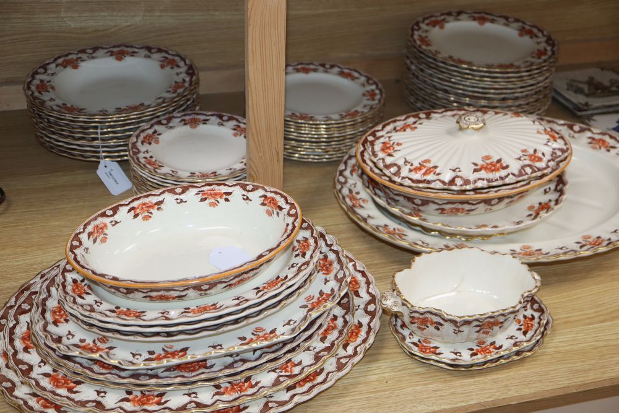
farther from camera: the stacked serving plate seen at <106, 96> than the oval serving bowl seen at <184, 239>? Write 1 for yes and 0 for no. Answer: 1
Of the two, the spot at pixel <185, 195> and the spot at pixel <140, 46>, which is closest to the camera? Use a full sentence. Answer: Comparing the spot at pixel <185, 195> with the spot at pixel <140, 46>, the nearer to the camera is the spot at pixel <185, 195>.
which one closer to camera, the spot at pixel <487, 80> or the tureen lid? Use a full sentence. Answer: The nearer to the camera, of the spot at pixel <487, 80> and the tureen lid, is the tureen lid.
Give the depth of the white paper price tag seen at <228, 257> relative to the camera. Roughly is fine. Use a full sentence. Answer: Judging by eye, the white paper price tag seen at <228, 257> is 4 ft from the camera.
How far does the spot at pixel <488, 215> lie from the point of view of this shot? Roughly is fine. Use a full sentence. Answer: The scene depth at the spot at pixel <488, 215> is 5 ft.
